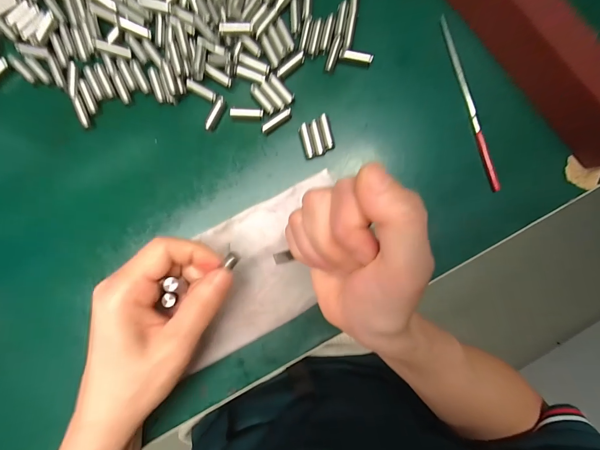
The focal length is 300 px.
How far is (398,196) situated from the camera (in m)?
0.118

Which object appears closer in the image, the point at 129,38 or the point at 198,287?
the point at 198,287

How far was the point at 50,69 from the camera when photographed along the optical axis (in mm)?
220

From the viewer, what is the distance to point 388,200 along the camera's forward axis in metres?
0.119

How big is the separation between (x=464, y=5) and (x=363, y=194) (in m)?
0.213

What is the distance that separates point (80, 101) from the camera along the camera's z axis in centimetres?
22.0

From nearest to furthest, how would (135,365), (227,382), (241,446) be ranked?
1. (135,365)
2. (227,382)
3. (241,446)

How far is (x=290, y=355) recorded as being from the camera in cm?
21.6

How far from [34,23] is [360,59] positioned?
245 millimetres

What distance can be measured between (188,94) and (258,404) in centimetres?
32.0

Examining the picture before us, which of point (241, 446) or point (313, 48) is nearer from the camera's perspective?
point (313, 48)

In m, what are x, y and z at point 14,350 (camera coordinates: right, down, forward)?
(-0.253, 0.112, 0.250)

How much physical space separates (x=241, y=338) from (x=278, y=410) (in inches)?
5.82

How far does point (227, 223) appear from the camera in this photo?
0.719ft

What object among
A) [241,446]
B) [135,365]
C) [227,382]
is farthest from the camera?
[241,446]

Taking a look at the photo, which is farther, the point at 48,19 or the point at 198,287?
the point at 48,19

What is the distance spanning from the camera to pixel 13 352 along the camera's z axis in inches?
9.84

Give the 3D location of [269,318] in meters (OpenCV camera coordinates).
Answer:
(-0.023, 0.068, 0.211)

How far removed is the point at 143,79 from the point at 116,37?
39 mm

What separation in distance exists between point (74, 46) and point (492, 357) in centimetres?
40.3

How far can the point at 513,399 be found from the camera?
224 mm

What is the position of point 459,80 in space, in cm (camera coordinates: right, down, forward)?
(11.9, -10.7, 23.0)

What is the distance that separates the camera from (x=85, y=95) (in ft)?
0.723
